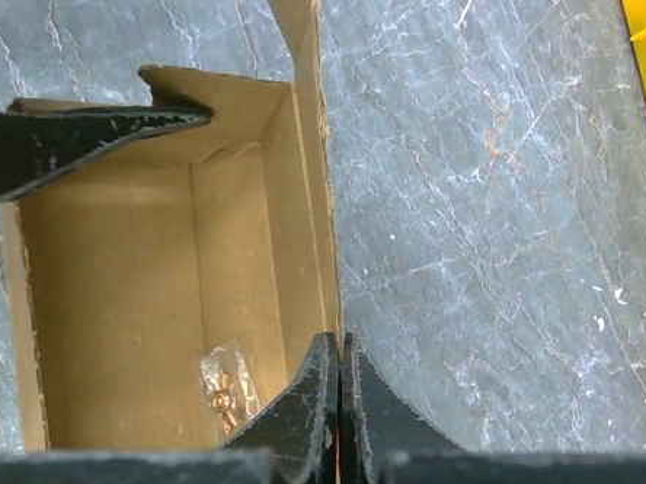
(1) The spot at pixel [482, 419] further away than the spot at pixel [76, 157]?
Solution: yes
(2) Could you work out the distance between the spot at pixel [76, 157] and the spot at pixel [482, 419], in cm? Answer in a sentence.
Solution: A string stretched from the spot at pixel [76, 157] to the spot at pixel [482, 419] would measure 26.8 cm.
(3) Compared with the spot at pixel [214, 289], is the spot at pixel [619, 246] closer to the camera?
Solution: no
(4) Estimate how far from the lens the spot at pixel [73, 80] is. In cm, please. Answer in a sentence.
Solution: The spot at pixel [73, 80] is at a depth of 29.2 cm.
